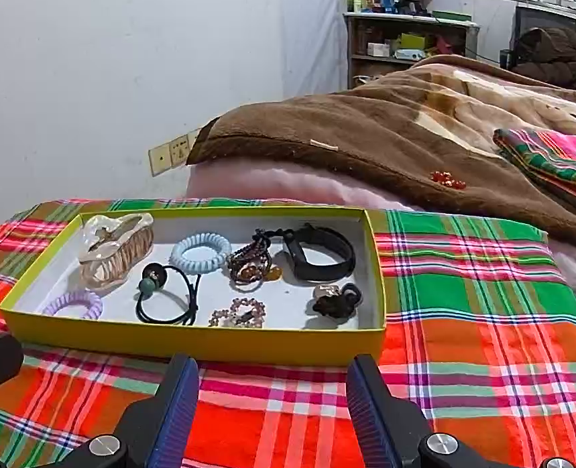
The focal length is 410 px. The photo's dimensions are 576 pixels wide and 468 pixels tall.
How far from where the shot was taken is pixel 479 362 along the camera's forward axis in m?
0.240

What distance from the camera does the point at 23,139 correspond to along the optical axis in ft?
2.796

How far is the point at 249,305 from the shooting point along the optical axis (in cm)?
29.4

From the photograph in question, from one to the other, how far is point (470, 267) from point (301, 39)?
1.751 metres

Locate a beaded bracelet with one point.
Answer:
[248,261]

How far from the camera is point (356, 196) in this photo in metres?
0.509

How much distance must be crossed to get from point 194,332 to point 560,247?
445mm

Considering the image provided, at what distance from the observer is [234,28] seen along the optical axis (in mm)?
1403

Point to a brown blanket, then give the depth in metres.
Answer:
(440, 127), 0.696 metres

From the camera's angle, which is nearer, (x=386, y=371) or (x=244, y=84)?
(x=386, y=371)

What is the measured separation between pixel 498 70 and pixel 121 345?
1.745m

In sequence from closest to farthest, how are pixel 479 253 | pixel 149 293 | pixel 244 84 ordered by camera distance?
pixel 149 293 → pixel 479 253 → pixel 244 84

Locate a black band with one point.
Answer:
[327,251]

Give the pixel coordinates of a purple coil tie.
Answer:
(72, 306)

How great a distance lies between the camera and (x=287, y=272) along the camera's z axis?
1.080ft

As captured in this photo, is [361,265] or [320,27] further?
[320,27]

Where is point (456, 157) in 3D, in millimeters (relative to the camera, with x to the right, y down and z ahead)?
(271, -126, 618)

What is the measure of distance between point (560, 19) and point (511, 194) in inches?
83.91

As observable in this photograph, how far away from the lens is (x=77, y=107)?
0.966m

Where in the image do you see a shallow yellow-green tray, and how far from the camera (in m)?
[198,343], 0.242 m

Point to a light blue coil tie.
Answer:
(198,253)

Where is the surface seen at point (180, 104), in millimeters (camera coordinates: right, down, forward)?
(-350, -434, 1293)

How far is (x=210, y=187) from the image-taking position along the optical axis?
0.604 m
